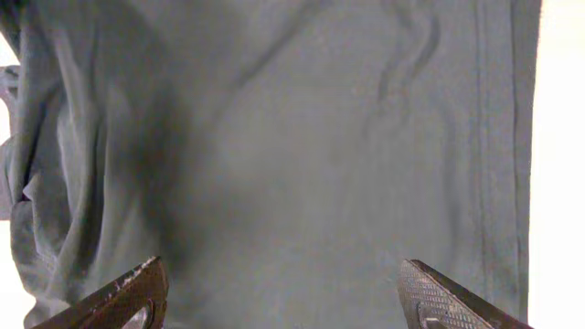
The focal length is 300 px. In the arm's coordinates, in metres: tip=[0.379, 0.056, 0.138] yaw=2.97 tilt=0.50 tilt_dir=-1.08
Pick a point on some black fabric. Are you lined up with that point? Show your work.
Black fabric: pixel (277, 142)
Spot straight below the gripper: (351, 200)
Offset right in the picture ≈ -0.063 m
Offset up in the picture ≈ 0.047 m
Picture right, in the arm's axes = (cos(yaw), sin(yaw)) = (cos(2.97), sin(2.97)) = (-0.985, 0.171)
Picture up, in the arm's axes = (-sin(yaw), cos(yaw)) = (-0.171, -0.985)
Move = offset right · picture right + offset up · picture up = -0.063 · (-0.985, 0.171) + 0.047 · (-0.171, -0.985) = (0.054, -0.057) m
Target = tip + move = (0.379, 0.056) + (0.054, -0.057) = (0.433, -0.001) m
Distance to move = √(0.054² + (-0.057)²) = 0.079 m
Lined up (within 0.02 m)? 0.079 ≥ 0.02, so no
